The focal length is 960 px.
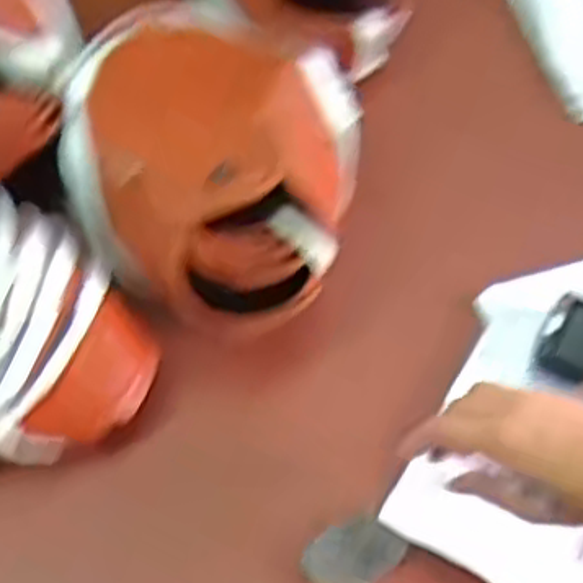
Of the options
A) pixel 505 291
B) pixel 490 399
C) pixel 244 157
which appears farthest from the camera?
pixel 505 291

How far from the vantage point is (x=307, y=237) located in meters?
0.678

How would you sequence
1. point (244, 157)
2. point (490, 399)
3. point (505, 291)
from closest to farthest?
point (490, 399), point (244, 157), point (505, 291)

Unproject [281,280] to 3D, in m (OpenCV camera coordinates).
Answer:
(-0.007, -0.007, 0.674)

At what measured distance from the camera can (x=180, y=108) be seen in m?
0.653

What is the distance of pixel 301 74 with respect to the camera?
0.706 metres

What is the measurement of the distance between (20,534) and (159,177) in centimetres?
29.0

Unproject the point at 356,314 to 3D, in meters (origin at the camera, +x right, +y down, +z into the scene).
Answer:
(0.052, 0.019, 0.781)

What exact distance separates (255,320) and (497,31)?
0.395m

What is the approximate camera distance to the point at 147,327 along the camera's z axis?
0.693 meters

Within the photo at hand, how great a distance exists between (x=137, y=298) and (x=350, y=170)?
0.181 metres

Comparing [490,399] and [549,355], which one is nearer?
[490,399]

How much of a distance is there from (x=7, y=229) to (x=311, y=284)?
0.218 metres

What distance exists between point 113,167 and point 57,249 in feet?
0.230

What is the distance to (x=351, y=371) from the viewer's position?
791 mm

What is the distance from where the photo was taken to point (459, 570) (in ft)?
2.122

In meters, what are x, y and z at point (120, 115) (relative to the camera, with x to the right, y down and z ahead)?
(-0.118, -0.119, 0.675)

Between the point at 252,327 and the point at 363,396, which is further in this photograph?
the point at 363,396

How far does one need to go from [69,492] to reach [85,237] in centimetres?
19.3

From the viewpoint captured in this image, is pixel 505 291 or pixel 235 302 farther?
pixel 505 291

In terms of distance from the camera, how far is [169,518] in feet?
2.360

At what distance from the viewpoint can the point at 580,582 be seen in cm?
64.1

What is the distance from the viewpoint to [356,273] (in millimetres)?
784
